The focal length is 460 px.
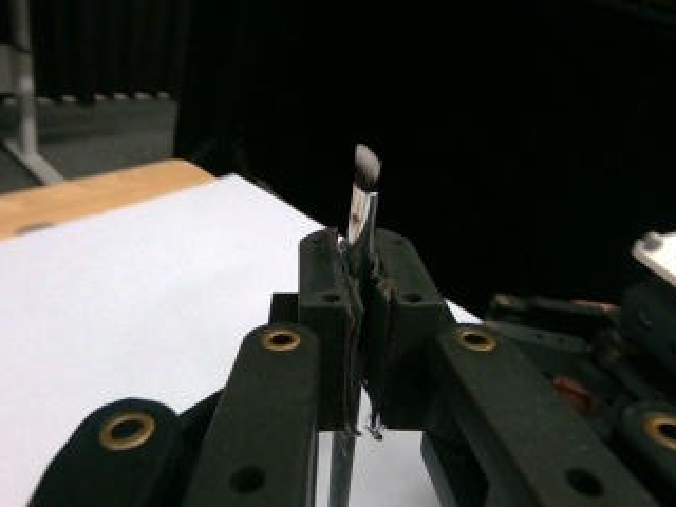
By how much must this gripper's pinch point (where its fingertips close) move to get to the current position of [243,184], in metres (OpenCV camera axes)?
(-0.123, -0.095, 0.467)

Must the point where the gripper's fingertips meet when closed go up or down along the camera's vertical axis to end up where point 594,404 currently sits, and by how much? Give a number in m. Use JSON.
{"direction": "down", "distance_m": 0.065}

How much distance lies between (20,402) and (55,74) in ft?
7.035

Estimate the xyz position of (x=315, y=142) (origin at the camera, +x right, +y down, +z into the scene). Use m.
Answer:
(-0.064, -0.309, 1.281)

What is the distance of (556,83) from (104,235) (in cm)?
84.4

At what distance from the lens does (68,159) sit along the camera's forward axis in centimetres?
167.3

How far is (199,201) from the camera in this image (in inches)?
20.35

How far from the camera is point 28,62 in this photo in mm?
1379

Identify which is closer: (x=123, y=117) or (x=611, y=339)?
(x=611, y=339)

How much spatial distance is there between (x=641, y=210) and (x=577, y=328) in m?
0.789

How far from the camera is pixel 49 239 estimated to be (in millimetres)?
391

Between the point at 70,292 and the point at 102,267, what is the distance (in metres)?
0.040

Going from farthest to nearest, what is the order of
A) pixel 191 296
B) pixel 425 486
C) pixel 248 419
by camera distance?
pixel 191 296
pixel 425 486
pixel 248 419

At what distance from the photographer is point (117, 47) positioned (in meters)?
2.073

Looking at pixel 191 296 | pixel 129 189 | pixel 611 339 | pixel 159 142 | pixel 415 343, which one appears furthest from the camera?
pixel 159 142

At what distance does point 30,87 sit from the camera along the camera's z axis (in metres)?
1.417

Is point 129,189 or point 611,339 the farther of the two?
point 129,189

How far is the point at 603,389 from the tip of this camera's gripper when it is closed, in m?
0.172

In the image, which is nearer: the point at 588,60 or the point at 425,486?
the point at 425,486

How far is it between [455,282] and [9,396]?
0.992 m

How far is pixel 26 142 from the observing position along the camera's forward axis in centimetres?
149.5

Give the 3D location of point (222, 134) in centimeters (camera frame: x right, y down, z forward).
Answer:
(-36.8, -37.9, 143.6)

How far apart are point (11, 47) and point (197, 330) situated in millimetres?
1513

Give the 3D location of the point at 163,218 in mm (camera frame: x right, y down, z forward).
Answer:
(-183, -36, 470)

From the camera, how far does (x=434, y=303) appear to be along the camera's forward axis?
8.0 cm

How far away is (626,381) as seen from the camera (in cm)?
21.2

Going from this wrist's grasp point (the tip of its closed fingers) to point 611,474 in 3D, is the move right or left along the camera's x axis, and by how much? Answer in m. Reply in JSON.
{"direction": "right", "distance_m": 0.027}
